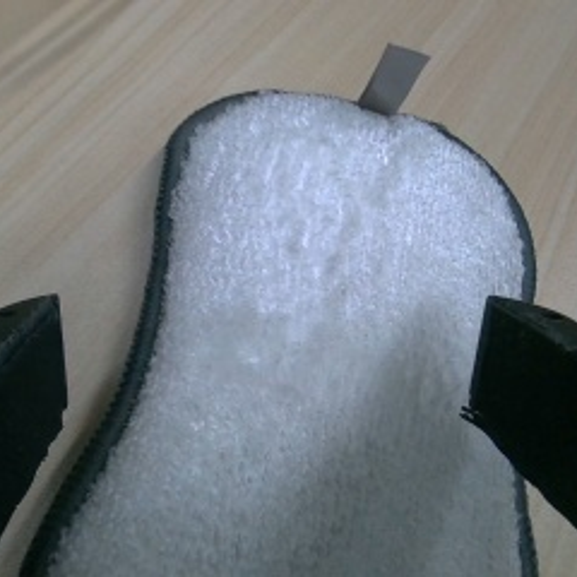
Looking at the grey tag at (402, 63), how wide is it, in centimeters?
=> 1.1 cm
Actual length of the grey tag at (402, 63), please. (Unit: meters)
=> 0.018 m
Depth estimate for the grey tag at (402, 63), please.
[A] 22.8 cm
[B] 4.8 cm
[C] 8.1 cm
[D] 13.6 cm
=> [D] 13.6 cm
